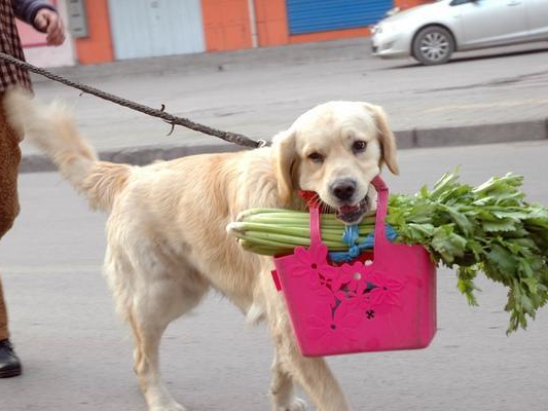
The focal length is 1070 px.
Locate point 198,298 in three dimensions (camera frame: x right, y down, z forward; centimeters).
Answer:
(-30, 37, 428)

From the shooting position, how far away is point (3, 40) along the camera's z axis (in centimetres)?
471

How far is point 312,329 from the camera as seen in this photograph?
3.23m

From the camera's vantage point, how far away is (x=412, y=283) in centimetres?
314

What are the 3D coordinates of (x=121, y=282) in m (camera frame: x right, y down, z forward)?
(-0.61, 0.31, 4.28)

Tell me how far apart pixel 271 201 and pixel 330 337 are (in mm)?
530

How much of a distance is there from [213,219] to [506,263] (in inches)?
43.9

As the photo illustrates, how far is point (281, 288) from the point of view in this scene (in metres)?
3.35

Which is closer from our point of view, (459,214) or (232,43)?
(459,214)

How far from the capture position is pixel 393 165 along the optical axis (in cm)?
347

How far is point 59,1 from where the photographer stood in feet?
91.3

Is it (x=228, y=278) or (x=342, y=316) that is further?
(x=228, y=278)

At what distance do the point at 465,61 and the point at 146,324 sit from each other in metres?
15.2

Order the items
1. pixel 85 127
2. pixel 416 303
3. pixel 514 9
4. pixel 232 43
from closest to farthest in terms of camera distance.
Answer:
pixel 416 303 < pixel 85 127 < pixel 514 9 < pixel 232 43

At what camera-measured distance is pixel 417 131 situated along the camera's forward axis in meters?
10.4

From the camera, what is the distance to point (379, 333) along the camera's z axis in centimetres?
319

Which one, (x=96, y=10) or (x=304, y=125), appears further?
(x=96, y=10)

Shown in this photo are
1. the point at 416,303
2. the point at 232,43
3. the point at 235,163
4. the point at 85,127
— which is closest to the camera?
the point at 416,303

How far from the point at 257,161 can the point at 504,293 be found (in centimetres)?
213

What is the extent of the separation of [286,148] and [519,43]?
15658 mm

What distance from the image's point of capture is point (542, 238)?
3.34 metres

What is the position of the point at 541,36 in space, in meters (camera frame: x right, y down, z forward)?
(4.51, -2.86, 17.96)

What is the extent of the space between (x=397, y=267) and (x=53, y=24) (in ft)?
7.58
